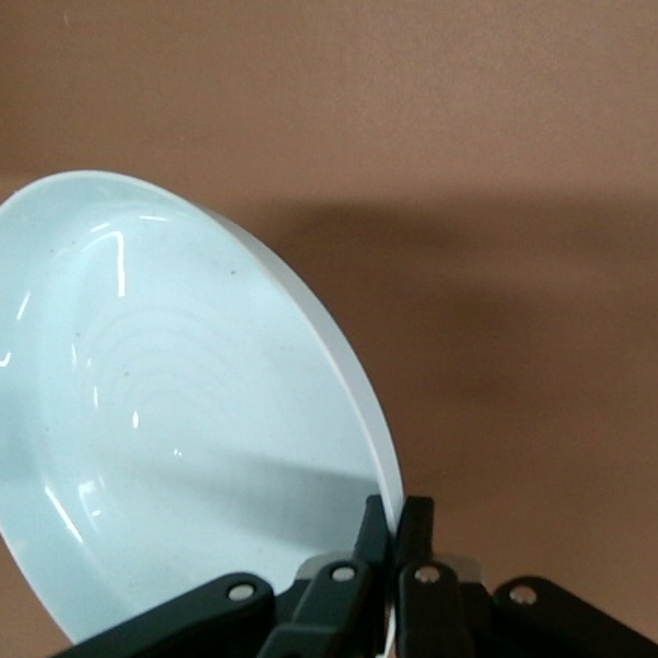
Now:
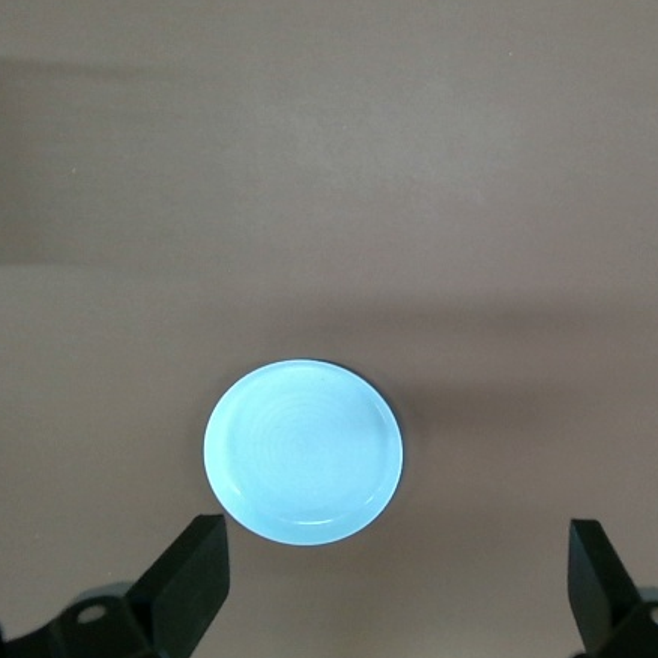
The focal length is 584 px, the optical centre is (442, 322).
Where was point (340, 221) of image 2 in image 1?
[497, 107]
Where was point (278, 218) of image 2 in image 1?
[391, 101]
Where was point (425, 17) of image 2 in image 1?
out of view
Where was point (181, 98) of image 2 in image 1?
out of view
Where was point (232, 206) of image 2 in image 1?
[314, 80]
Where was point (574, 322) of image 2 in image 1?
out of view
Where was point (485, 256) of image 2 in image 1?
out of view
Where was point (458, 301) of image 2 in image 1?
out of view
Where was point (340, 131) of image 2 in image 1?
out of view
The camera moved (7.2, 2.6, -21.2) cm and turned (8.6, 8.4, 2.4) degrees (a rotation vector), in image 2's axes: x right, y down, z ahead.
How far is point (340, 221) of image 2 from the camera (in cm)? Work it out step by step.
Match in image 1: (497, 107)
Lens distortion: small
Corrected for the turn = (497, 107) rotated by (-8.6, -8.4, -2.4) degrees = (404, 202)
Shift in x = 404 - 340 = 64 px
Pixels from centre = 404 - 442 = -38 px
Depth = (focal length · move right - pixels from centre · move ahead) / shift = (584 · 7.2 - (-38) · (-21.2)) / 64 = (4204.8 - 805.6) / 64 = 3399.2 / 64 = 53.1 cm
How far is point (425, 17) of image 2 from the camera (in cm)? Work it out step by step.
Match in image 1: out of view, so can't triangulate
Depth ≈ 49.9 cm
